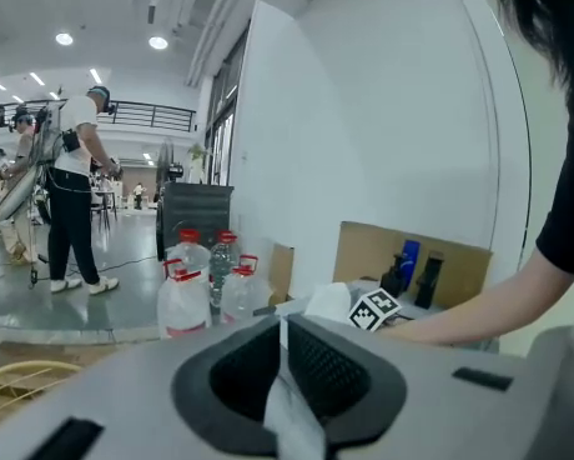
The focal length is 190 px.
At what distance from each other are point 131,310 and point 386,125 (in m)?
1.796

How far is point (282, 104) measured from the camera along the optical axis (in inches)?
50.97

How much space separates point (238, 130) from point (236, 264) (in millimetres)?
1645

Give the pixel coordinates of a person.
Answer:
(74, 195)

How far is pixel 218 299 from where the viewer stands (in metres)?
1.260

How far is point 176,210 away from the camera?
117.0 centimetres

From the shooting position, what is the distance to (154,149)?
5.075 meters

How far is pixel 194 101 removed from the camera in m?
5.089

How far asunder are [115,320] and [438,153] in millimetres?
1831

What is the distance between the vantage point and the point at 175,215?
1.170 meters

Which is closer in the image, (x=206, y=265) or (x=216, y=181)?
(x=206, y=265)

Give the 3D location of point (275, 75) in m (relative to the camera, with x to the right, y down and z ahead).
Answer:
(-0.096, -1.359, 1.377)

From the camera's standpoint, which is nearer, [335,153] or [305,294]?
[335,153]

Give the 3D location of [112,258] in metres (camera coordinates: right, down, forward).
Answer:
(-2.026, 0.346, 1.718)

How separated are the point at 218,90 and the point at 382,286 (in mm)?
5782

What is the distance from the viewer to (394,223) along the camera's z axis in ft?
2.257

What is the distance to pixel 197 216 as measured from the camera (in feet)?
4.137

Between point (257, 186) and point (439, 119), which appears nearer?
point (439, 119)
